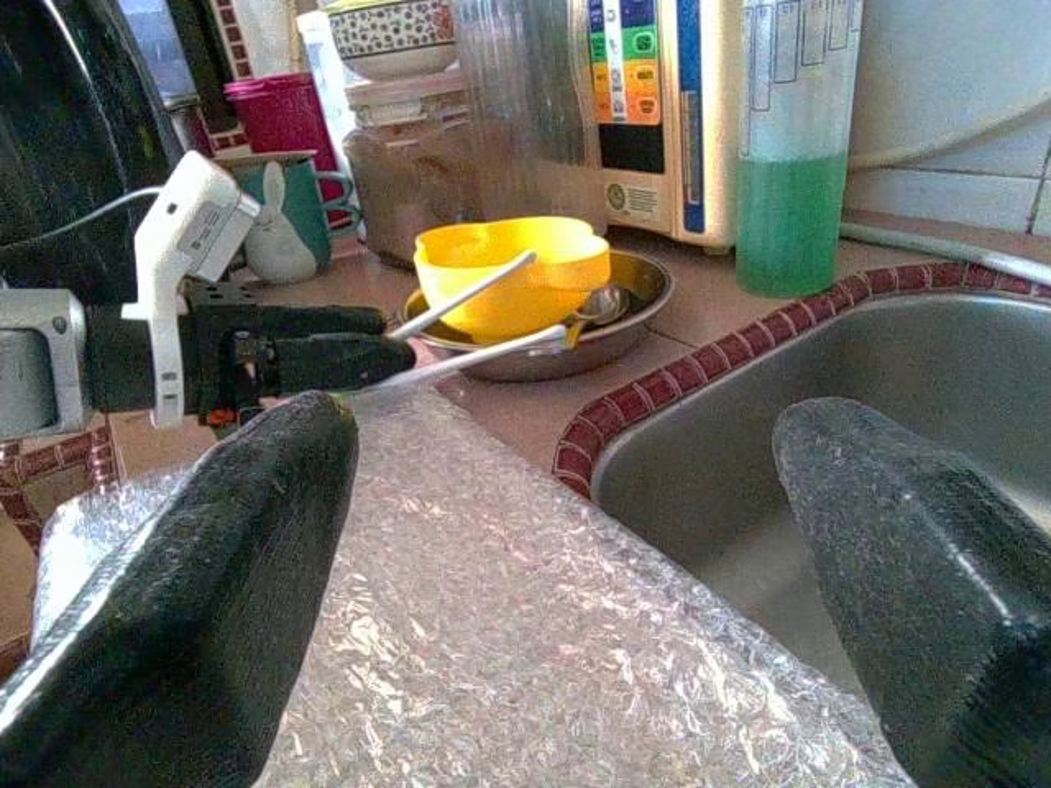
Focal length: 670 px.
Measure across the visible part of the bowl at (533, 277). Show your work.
Actual size ≈ 10.4 cm
Opposite edges: (422, 289), (610, 269)
Size in the image = √((610 − 422)² + (289 − 269)²) = 189 px
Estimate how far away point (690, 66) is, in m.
0.408
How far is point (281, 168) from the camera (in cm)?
53.8
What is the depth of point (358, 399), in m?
0.336
